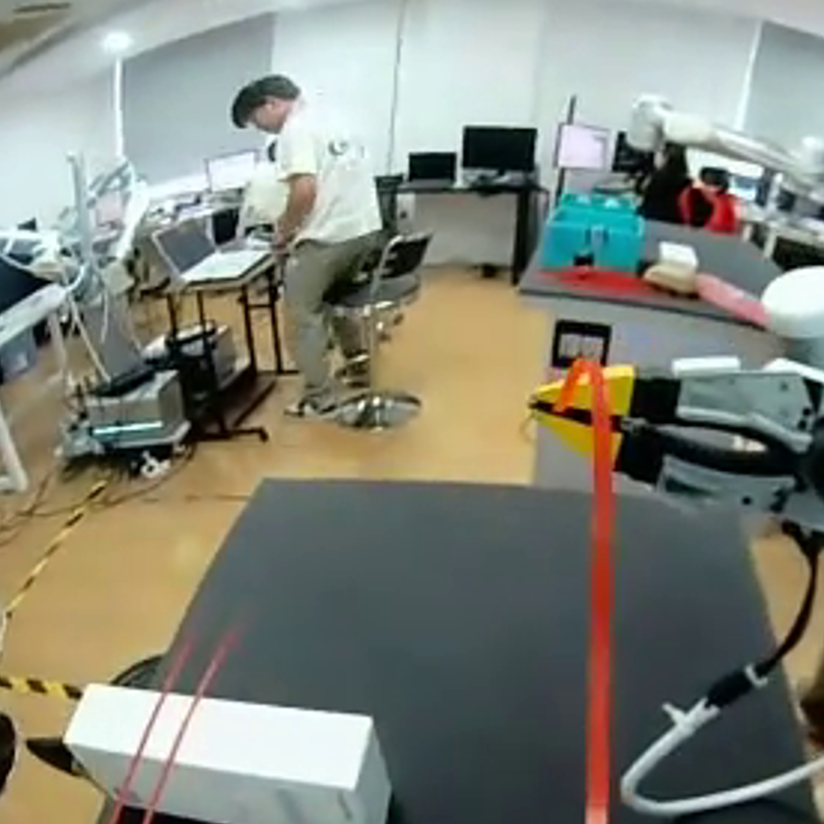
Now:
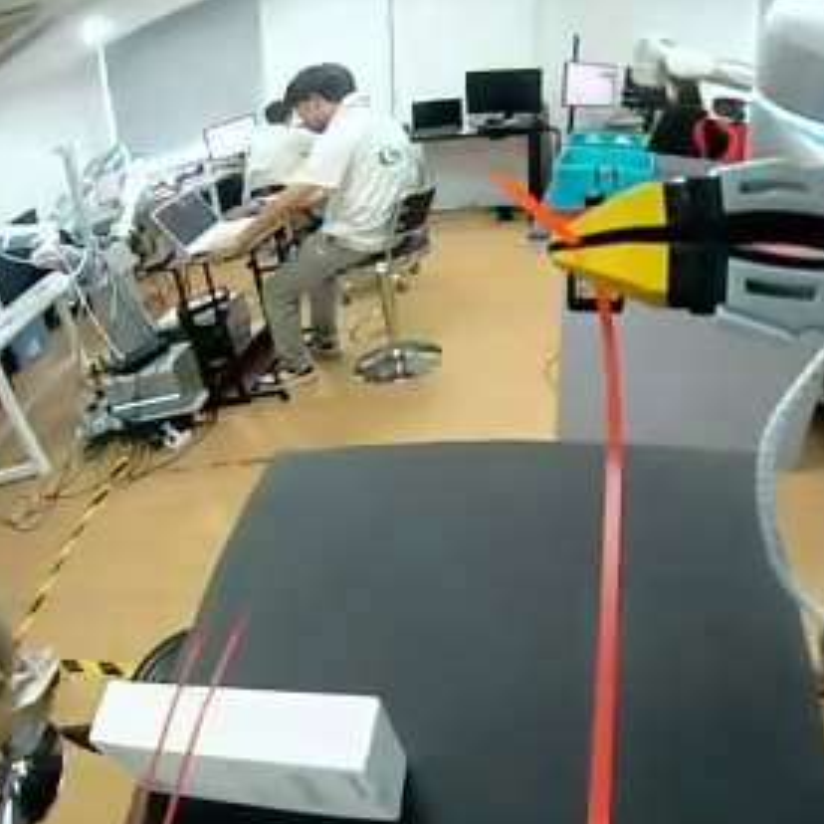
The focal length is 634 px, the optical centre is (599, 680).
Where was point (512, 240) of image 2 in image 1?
[496, 297]
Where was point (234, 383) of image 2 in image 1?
[215, 418]
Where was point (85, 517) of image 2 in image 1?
[58, 538]
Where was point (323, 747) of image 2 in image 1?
[311, 765]
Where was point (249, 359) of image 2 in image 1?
[231, 395]
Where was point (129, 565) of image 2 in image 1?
[100, 591]
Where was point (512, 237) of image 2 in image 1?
[496, 294]
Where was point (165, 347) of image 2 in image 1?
[151, 375]
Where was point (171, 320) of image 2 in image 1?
[159, 349]
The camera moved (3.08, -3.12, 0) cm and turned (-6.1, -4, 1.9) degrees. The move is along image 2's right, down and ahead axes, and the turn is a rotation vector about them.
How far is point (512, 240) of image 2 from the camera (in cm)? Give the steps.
Same point in image 1: (496, 297)
Lens distortion: too large to triangulate
Depth ≈ 334.5 cm
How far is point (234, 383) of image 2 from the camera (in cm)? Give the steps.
Same point in image 1: (215, 418)
Lens distortion: too large to triangulate
Depth ≈ 214.8 cm
